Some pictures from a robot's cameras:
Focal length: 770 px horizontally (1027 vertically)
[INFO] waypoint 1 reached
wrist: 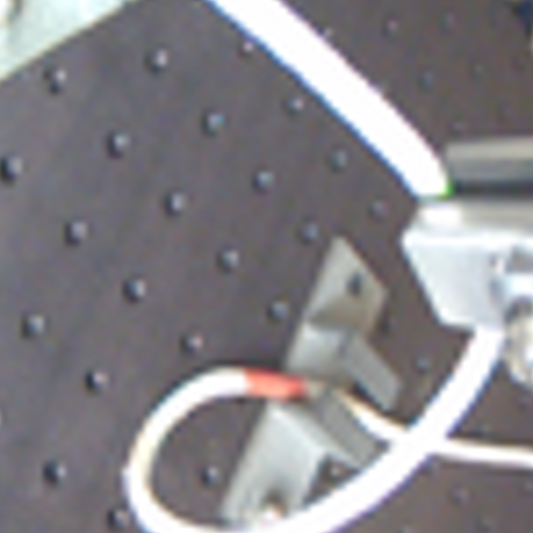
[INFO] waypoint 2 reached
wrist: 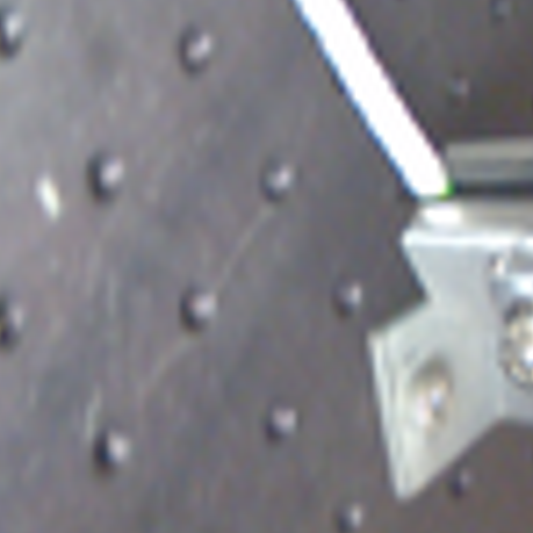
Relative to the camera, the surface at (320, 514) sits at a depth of 0.151 metres.
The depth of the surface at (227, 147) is 0.138 metres.
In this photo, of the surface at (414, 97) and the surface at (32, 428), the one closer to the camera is the surface at (32, 428).
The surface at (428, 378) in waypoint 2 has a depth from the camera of 0.158 metres.
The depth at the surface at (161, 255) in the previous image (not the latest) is 0.245 metres.
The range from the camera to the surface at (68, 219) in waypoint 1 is 0.225 metres.
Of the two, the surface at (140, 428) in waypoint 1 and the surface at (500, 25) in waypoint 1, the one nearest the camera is the surface at (140, 428) in waypoint 1.
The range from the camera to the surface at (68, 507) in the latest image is 0.122 metres.
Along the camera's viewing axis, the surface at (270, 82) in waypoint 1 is 0.266 metres out.
